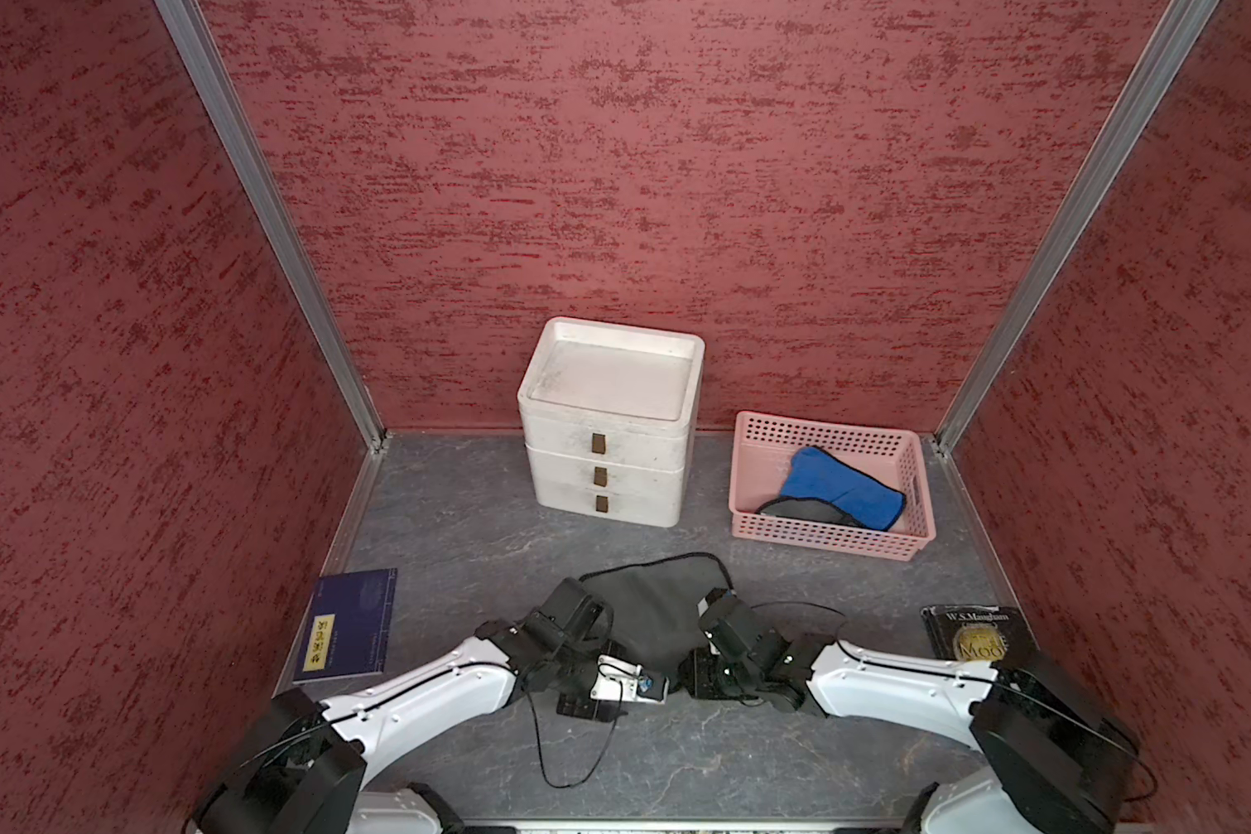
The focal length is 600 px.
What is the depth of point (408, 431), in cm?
125.9
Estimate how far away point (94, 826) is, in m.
0.626
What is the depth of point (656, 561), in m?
1.045
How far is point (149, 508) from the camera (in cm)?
69.1
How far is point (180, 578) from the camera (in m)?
0.744
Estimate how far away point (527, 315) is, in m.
1.054
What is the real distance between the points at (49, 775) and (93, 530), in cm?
23.7
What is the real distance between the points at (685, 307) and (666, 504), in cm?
34.3
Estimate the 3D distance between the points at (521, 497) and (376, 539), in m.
0.266
